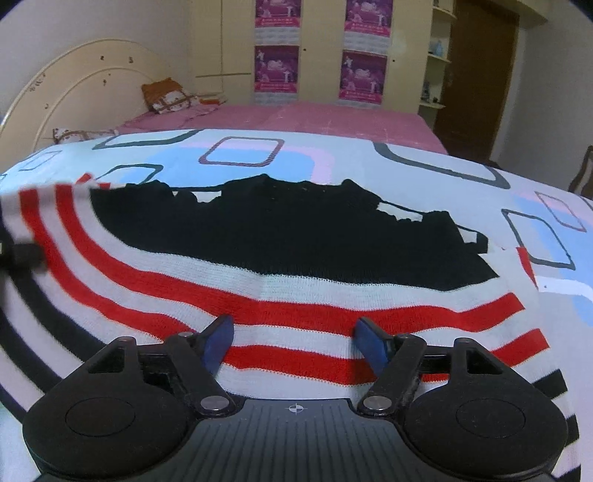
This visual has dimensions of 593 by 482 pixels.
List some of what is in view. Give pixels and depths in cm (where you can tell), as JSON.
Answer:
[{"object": "curved headboard", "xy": [74, 93]}, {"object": "pink bed", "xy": [297, 115], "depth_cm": 137.2}, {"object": "brown door", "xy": [478, 74], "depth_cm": 194.1}, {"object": "small knitted sweater", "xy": [297, 260], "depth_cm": 18.3}, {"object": "patterned bedspread", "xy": [259, 156], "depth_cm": 35.6}]

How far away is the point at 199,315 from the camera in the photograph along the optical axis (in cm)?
14.4

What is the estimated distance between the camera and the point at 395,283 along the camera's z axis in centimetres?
17.5

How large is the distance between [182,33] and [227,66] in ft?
1.76

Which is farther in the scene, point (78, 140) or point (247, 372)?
point (78, 140)

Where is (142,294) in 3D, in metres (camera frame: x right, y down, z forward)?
(-0.097, 0.024, 0.155)

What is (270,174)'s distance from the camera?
316mm

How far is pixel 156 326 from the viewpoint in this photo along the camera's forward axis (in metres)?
0.14

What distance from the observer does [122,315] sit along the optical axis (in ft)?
0.47

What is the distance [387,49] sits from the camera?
5.654 ft

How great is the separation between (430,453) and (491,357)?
1.89 inches

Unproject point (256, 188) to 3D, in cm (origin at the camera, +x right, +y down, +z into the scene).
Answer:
(-4.0, -6.9, 27.4)

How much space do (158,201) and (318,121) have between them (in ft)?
4.12

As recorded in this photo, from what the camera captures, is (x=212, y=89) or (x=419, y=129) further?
(x=212, y=89)

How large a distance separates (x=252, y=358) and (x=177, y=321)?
4.8 centimetres

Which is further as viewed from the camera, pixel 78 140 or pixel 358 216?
pixel 78 140

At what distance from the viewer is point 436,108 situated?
7.192 feet

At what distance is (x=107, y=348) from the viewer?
0.242 ft
